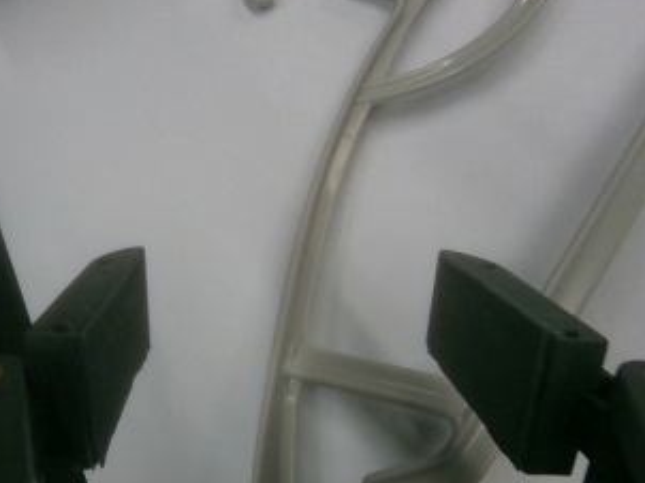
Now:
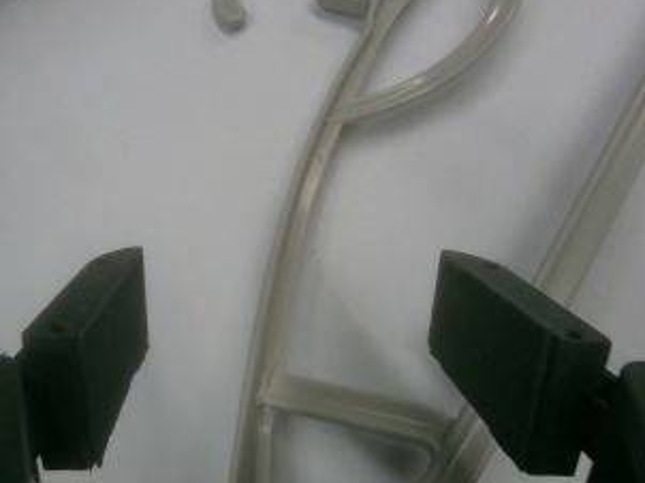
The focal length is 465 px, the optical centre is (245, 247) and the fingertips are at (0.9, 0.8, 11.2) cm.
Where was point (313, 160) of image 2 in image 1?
[340, 141]
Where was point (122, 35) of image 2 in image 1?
[152, 14]
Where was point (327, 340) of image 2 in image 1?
[352, 316]
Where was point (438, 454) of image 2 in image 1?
[461, 425]
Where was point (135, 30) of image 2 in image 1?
[164, 10]
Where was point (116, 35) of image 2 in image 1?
[146, 14]
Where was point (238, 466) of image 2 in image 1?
[263, 433]
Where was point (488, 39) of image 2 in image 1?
[520, 20]
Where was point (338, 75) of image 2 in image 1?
[367, 56]
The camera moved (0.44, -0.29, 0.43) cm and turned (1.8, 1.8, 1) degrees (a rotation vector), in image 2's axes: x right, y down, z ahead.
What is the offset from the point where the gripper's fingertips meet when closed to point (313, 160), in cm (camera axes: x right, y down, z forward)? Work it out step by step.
Same point in image 1: (340, 141)
Lens distortion: small
Corrected for the turn = (340, 141) rotated by (-1.8, -1.8, -1) degrees = (323, 155)
Disparity in x = 323 - 313 = 10 px
Pixels from centre = 323 - 245 = 78 px
Depth = (focal length * move right - pixels from centre * move ahead) / disparity = (465 * 0.44 - 78 * 0.43) / 10 = (204.6 - 33.54) / 10 = 171.06 / 10 = 17.1 cm
Right of the camera = (x - centre x) * depth / focal length = (313 - 245) * 17.1 / 465 = 2.5 cm
Down from the camera = (y - centre y) * depth / focal length = (160 - 247) * 17.1 / 465 = -3.2 cm
From the fingertips = (right, down, depth) - fingertips = (2.5, -3.2, 17.1) - (0.9, 0.8, 11.2) = (1.6, -4.0, 5.9) cm
Would the fingertips close on that exact spot? no
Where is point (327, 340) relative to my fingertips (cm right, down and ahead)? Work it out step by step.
Same point in image 1: (352, 316)
Lens distortion: small, but the shift is too small to rely on once the turn is undone
Estimated depth ~ 15.0 cm
Right of the camera = (x - centre x) * depth / focal length = (327 - 245) * 15.0 / 465 = 2.6 cm
Down from the camera = (y - centre y) * depth / focal length = (340 - 247) * 15.0 / 465 = 3.0 cm
From the fingertips = (right, down, depth) - fingertips = (2.6, 3.0, 15.0) - (0.9, 0.8, 11.2) = (1.7, 2.2, 3.8) cm
Would the fingertips close on that exact spot? no
